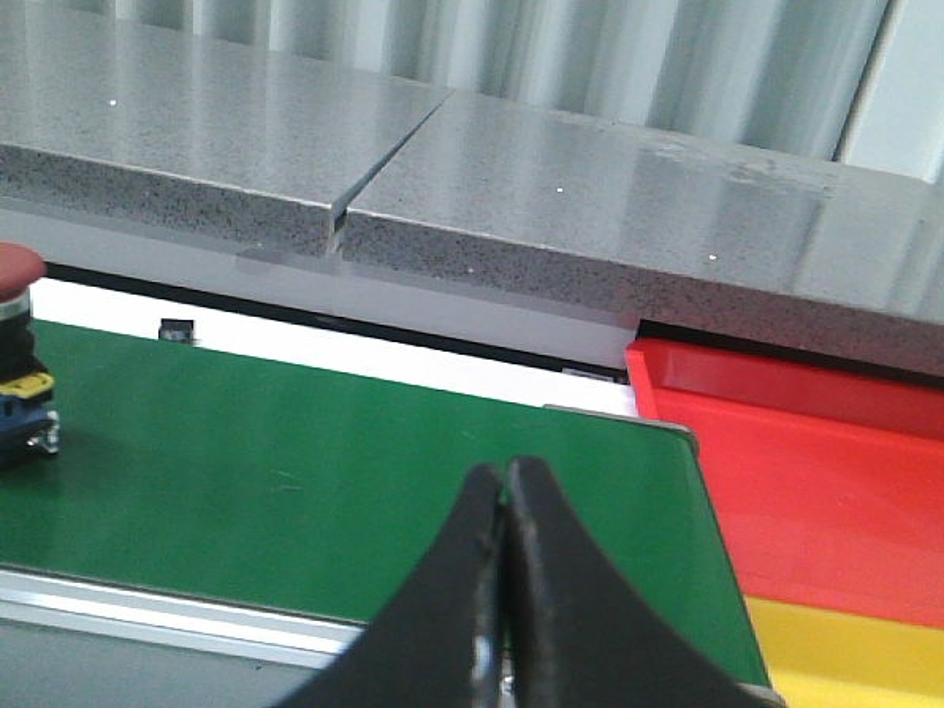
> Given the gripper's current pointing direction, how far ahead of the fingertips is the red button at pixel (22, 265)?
14.6cm
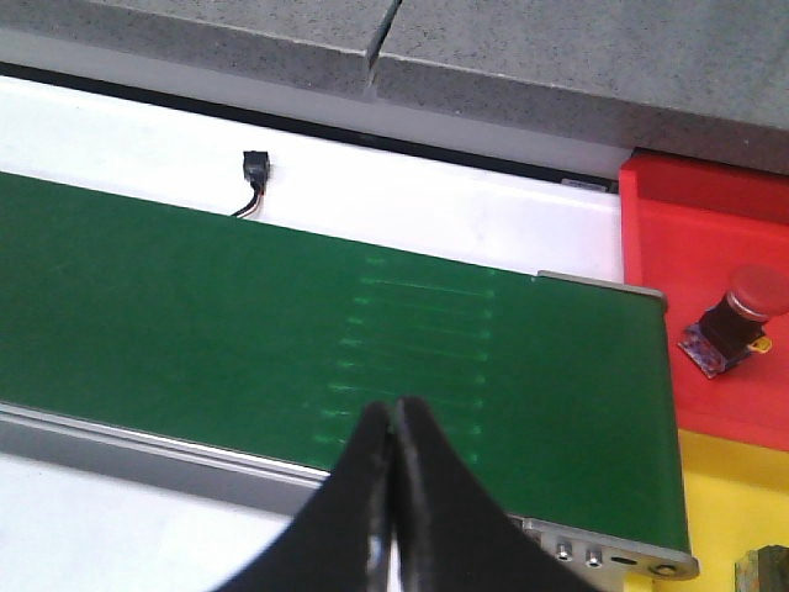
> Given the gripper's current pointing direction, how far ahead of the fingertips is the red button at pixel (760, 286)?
24.7cm
